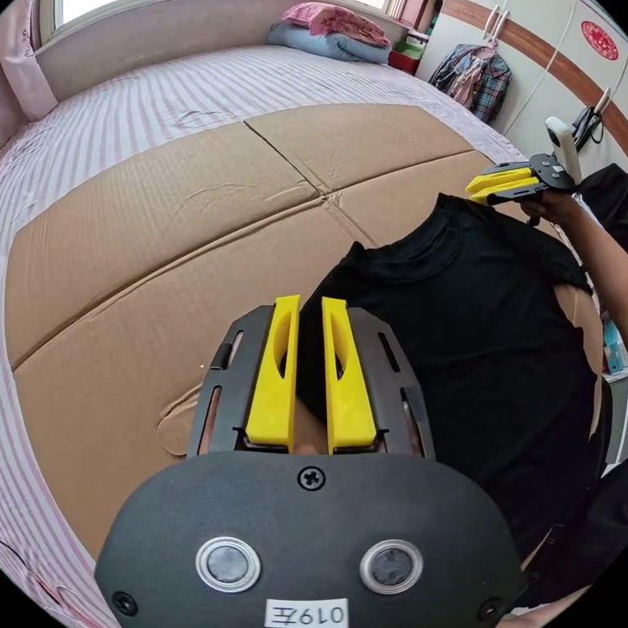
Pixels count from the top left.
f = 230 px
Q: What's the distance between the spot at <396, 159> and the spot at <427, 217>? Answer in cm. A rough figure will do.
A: 22 cm
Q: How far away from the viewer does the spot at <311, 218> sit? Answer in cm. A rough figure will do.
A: 38 cm
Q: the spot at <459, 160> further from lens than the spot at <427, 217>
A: yes
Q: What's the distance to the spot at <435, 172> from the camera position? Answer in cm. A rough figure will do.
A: 53 cm
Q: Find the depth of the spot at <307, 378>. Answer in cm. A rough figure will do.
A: 26 cm
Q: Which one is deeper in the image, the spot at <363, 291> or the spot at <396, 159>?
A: the spot at <396, 159>
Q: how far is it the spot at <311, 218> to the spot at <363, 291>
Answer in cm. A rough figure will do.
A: 16 cm
